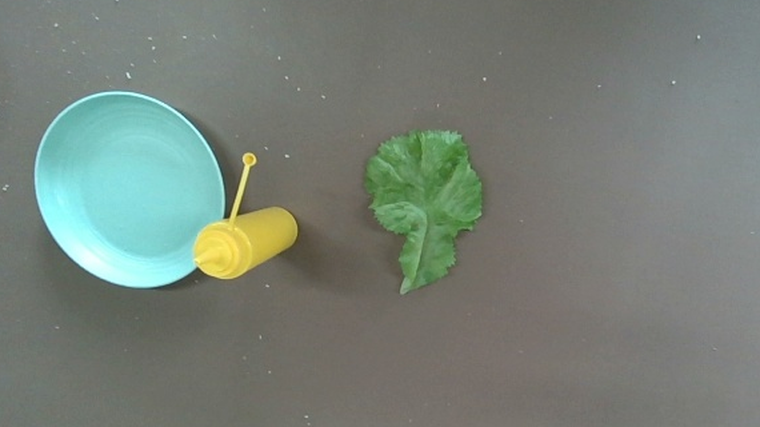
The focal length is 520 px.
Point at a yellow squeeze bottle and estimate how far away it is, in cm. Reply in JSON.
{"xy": [235, 244], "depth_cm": 40.3}
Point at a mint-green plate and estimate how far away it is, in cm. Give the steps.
Location: (128, 175)
Edges: (84, 267), (170, 107)
Size in the image = √((170 − 84)² + (267 − 107)²) = 182 px
True size ≈ 19.5 cm
Depth = focal length × true size / size in the image = 520 × 19.5 / 182 = 55.7 cm
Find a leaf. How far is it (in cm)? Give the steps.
Location: (422, 182)
Edges: (404, 135), (450, 266)
Size in the image = √((450 − 404)² + (266 − 135)²) = 139 px
True size ≈ 14.3 cm
Depth = focal length × true size / size in the image = 520 × 14.3 / 139 = 53.5 cm
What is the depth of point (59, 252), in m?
0.568
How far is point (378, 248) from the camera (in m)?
0.553
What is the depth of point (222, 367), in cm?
59.1
